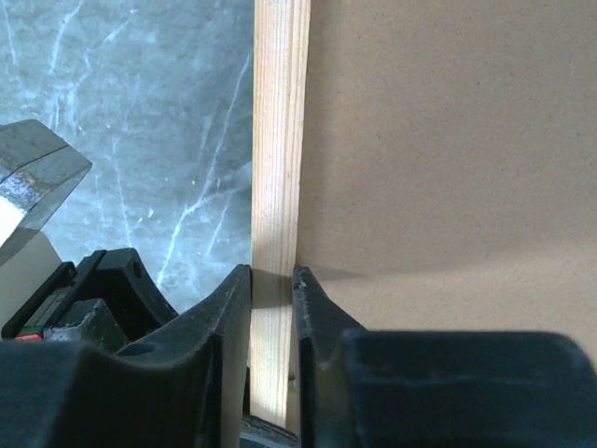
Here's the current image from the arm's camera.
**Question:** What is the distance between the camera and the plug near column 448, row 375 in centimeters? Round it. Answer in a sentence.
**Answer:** I'd need a view that shows the plug, and this one doesn't.

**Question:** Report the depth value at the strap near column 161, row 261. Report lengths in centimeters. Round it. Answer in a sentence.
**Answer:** There isn't a strap in this view.

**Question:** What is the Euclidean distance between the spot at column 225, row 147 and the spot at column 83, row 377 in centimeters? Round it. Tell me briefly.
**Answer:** About 26 centimetres apart.

